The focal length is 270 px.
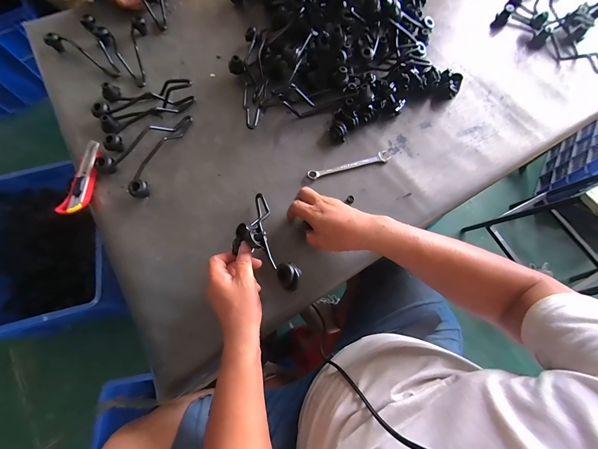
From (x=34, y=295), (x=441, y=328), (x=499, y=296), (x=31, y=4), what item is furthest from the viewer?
(x=31, y=4)

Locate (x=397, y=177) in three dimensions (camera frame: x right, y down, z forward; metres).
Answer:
(0.194, -0.091, 0.523)

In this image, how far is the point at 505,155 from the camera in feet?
1.79

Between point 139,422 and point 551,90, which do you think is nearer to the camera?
point 139,422

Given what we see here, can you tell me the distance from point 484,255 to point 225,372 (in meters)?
0.39

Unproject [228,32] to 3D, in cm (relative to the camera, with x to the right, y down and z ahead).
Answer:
(-17.2, -46.7, 64.8)

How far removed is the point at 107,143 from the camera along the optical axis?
507mm

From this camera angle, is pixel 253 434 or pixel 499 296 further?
pixel 499 296

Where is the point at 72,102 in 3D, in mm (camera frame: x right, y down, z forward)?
(-465, -250, 546)

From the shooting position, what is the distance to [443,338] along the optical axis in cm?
52.7

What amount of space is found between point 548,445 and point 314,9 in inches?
27.91

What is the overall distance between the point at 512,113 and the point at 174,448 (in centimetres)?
89.4

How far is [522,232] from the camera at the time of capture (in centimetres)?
130.4

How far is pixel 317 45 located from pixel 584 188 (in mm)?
1380

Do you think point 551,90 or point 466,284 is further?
point 551,90

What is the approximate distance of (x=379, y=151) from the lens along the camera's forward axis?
539 mm

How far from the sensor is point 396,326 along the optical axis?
53.9cm

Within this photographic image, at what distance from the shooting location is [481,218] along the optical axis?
1.34 meters

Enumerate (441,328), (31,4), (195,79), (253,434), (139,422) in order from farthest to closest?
1. (31,4)
2. (195,79)
3. (441,328)
4. (139,422)
5. (253,434)

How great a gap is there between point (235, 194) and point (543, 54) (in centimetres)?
81.3

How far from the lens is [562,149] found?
1.41 metres

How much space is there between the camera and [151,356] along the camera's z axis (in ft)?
1.37

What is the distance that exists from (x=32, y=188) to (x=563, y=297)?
1.47m
